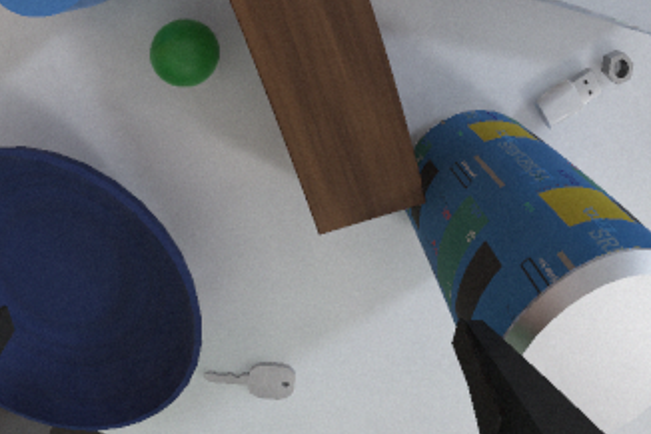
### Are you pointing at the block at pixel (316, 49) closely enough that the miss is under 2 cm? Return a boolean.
false

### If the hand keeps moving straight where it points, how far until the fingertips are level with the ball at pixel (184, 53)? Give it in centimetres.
about 9.3 cm

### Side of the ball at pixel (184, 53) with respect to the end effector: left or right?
left

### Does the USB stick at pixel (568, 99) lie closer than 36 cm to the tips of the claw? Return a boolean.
true

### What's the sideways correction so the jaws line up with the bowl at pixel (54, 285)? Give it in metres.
left 0.101 m

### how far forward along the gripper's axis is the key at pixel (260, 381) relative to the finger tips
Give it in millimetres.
about 117 mm

